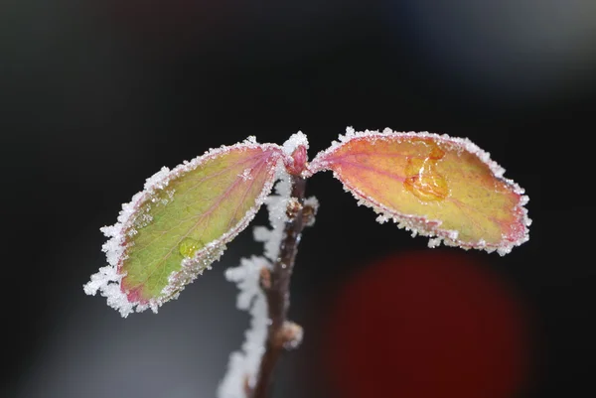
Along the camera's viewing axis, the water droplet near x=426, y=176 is 6.8 cm out.
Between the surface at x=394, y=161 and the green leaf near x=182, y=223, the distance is 2.0 cm.
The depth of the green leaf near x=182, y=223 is 6.5 cm.
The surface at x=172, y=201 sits 6.5 cm from the camera.
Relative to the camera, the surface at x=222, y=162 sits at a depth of 6.6 cm.
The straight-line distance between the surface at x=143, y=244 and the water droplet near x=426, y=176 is 2.6 cm.
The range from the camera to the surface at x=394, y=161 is 6.8 cm.
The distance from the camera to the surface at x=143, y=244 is 6.6 cm.
